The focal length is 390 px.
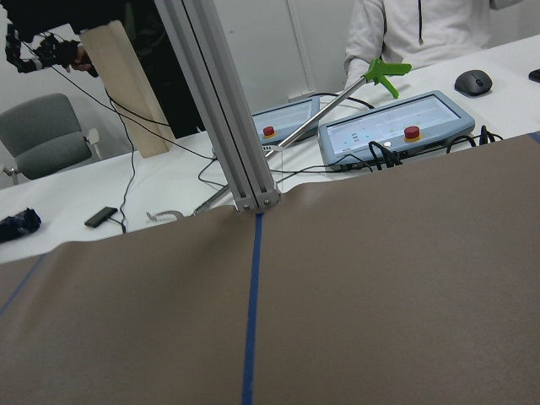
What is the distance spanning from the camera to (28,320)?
0.412 m

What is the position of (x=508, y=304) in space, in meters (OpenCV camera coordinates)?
(0.188, 0.082, 0.307)

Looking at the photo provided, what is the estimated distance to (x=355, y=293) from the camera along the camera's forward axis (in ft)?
1.129

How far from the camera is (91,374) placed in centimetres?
35.1

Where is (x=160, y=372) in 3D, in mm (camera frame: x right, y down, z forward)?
(-95, 149, 337)

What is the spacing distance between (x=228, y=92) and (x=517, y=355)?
36.2 centimetres

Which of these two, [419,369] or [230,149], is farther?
[230,149]

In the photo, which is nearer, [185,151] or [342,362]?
[342,362]

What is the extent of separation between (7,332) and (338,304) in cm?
34.6

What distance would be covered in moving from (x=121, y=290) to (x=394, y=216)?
29.3 centimetres

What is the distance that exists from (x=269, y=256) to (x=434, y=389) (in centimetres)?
18.3

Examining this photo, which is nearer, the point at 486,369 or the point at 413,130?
the point at 486,369

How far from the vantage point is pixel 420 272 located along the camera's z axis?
13.49 inches

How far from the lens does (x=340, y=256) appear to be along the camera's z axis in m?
0.374

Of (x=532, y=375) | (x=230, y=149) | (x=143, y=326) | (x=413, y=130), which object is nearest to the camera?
(x=532, y=375)

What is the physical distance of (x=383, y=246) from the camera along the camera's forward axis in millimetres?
370

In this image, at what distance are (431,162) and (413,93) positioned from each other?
515mm

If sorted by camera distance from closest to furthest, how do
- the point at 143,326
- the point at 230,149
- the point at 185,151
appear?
the point at 143,326
the point at 230,149
the point at 185,151

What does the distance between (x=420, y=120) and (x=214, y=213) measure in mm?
484

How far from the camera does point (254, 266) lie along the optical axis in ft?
1.278

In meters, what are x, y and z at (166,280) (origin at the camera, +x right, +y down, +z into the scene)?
(-0.107, 0.083, 0.404)

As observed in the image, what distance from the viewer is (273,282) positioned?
14.61 inches

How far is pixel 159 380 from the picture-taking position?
1.091 ft
